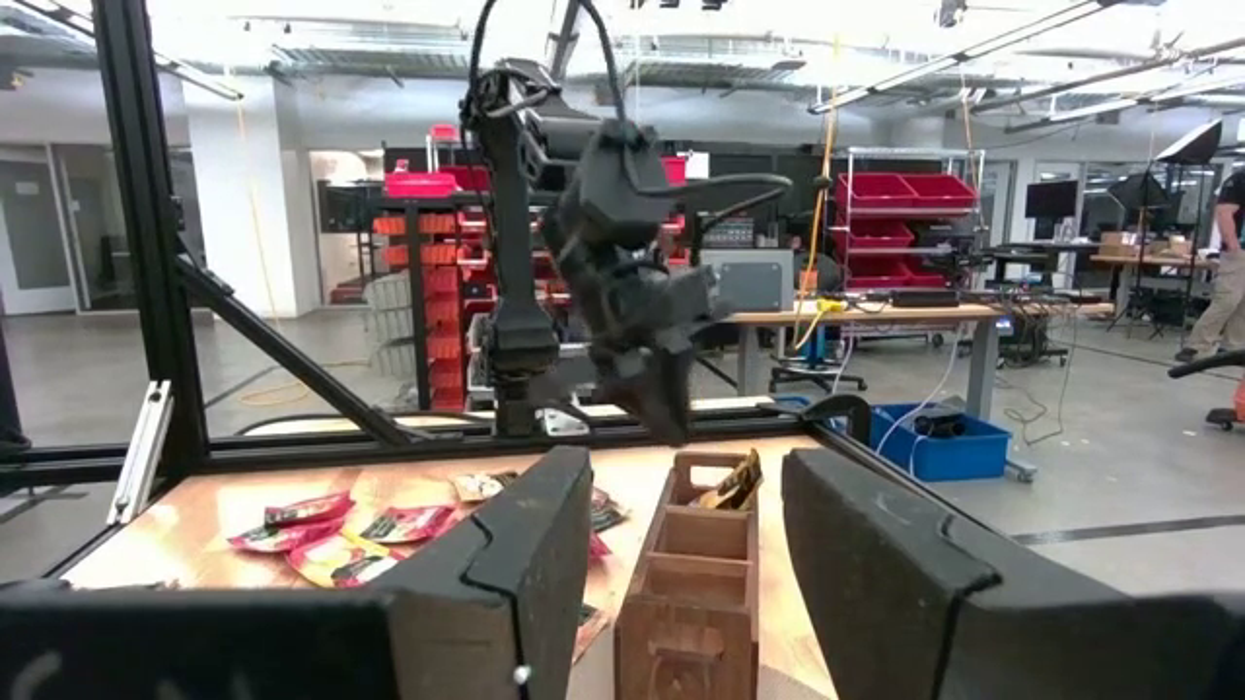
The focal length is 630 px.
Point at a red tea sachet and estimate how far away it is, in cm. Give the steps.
Position in the image: (403, 525)
Edge pixels: (366, 527), (440, 523)
Size in pixels = √((440 - 366)² + (527 - 523)²) = 74 px
True size ≈ 6.4 cm
Depth = focal length × true size / size in pixels = 630 × 6.4 / 74 = 54.5 cm
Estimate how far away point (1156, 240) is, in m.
4.51
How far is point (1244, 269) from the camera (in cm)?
374.3
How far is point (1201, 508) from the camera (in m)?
2.55
